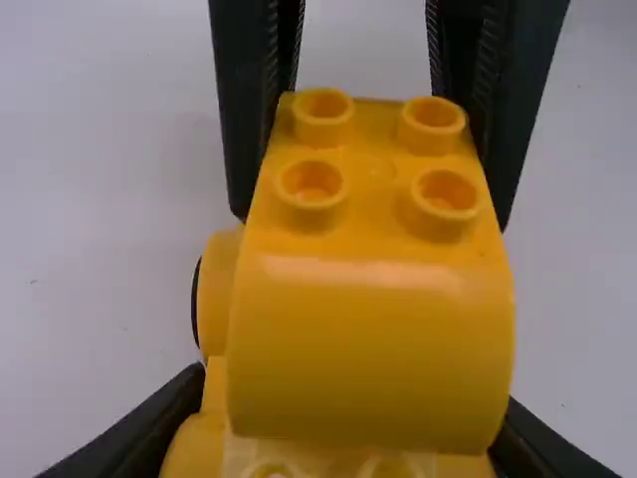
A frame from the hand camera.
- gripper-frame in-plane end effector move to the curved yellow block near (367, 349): right: 0.4cm, up: 4.0cm
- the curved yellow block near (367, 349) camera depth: 4.7cm
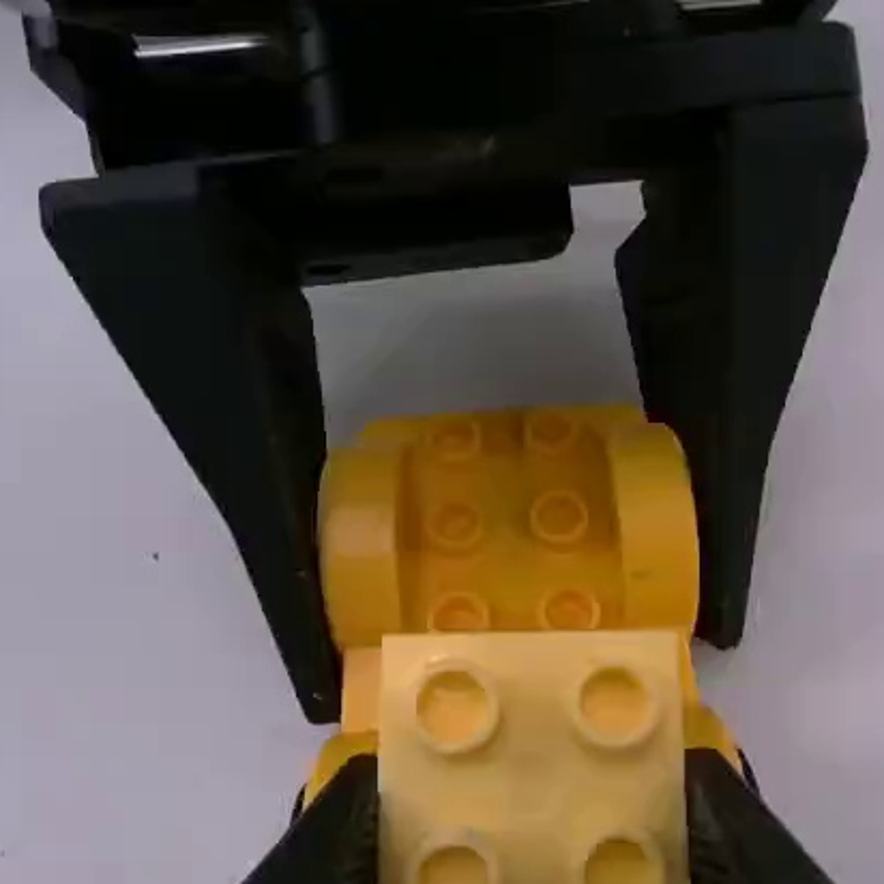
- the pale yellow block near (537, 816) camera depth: 8.6cm
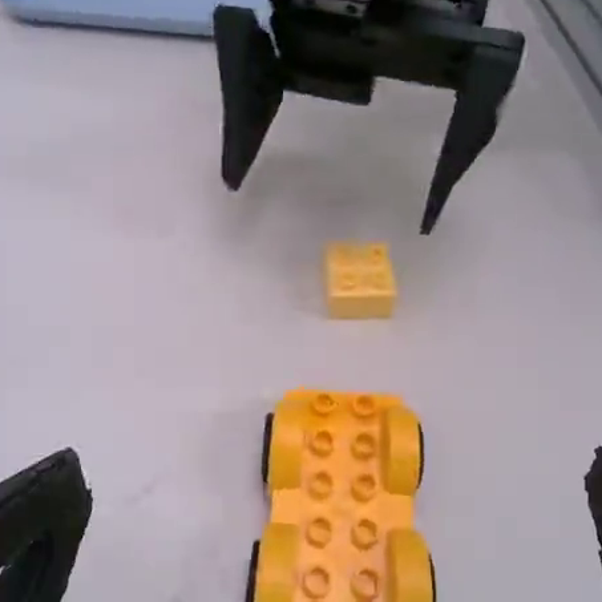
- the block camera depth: 25.6cm
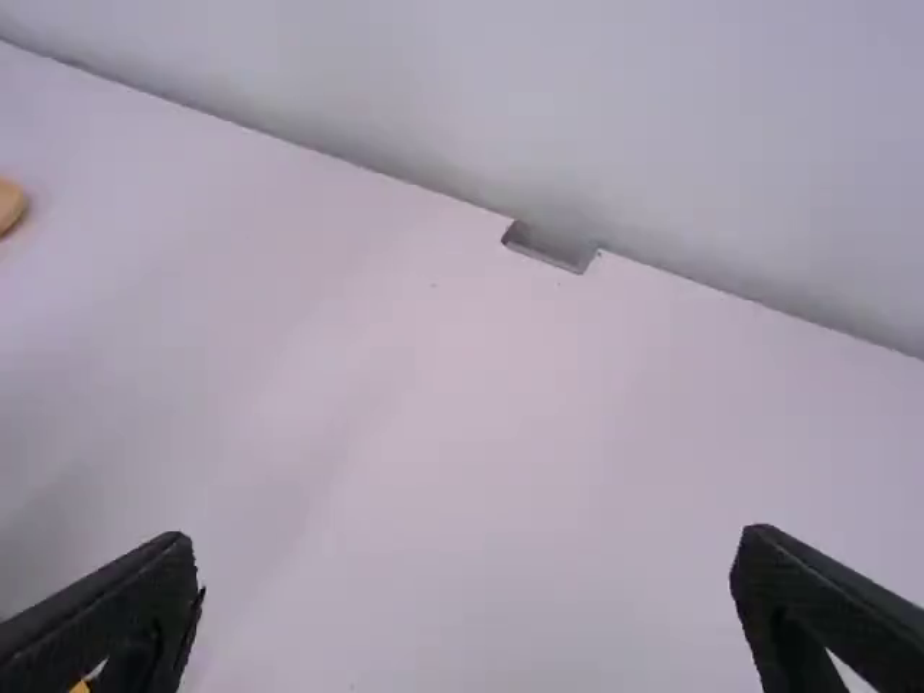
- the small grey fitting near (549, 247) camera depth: 41.0cm
